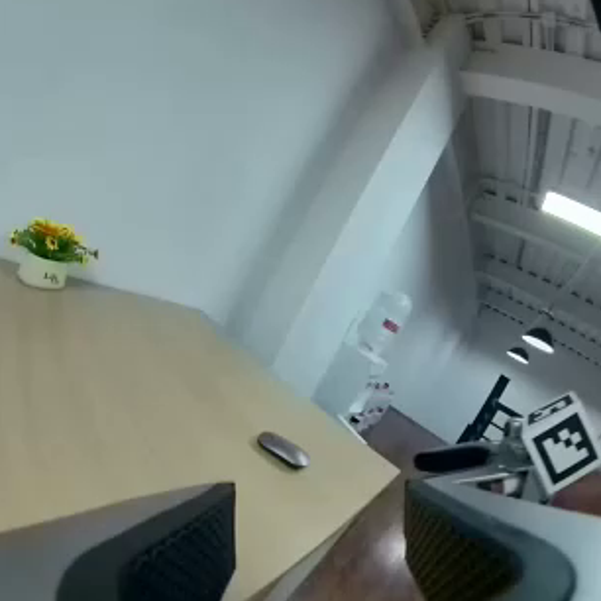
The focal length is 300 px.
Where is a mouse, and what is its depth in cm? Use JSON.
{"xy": [281, 452], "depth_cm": 52.8}
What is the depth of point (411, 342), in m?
3.367
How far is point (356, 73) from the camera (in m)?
1.175
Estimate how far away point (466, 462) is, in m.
0.326
